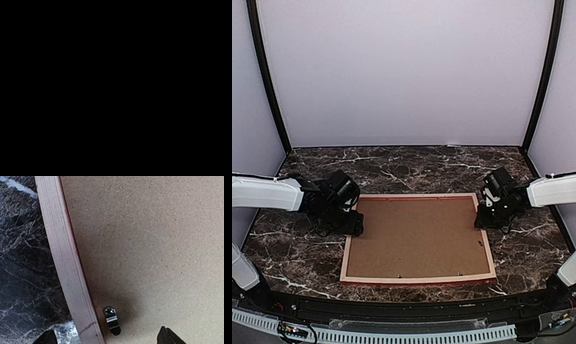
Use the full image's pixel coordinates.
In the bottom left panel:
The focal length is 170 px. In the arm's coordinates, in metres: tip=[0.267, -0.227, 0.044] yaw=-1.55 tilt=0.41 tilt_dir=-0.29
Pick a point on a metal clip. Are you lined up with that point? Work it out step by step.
Metal clip: pixel (111, 320)
Going straight down, the gripper lands at: (102, 318)
Offset right in the picture ≈ 0.007 m
Offset up in the picture ≈ -0.002 m
Picture right, in the arm's axes = (cos(yaw), sin(yaw)) = (cos(-1.55), sin(-1.55)) = (0.021, -1.000)
Picture up, in the arm's axes = (-sin(yaw), cos(yaw)) = (1.000, 0.021)
Move = offset right × picture right + offset up × picture up = 0.007 × (0.021, -1.000) + (-0.002) × (1.000, 0.021) = (-0.002, -0.007) m
New position = tip + move = (0.267, -0.227) + (-0.002, -0.007) = (0.265, -0.234) m
Length of the move = √((-0.002)² + (-0.007)²) = 0.007 m
Lined up (within 0.02 m)? 0.007 < 0.02, so yes
